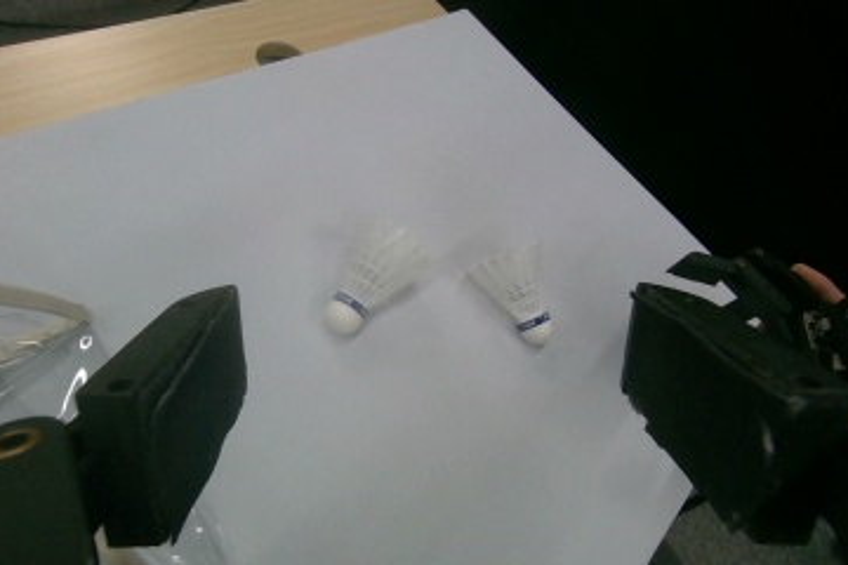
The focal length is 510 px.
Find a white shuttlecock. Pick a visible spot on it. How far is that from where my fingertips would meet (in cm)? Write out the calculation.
Where the fingertips would meet: at (427, 316), depth ≈ 11.4 cm
White shuttlecock: at (507, 274), depth ≈ 37.9 cm
Forward = object depth - fingertip depth = 37.9 - 11.4 = 26.5 cm
Right of the fingertips ≈ 8.2 cm
Down from the fingertips ≈ -1.4 cm
Total distance = √(forward² + right² + down²) = √(26.5² + 8.2² + (-1.4)²) = 27.8 cm
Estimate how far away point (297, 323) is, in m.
0.352
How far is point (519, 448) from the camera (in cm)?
36.5
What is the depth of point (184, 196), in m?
0.365
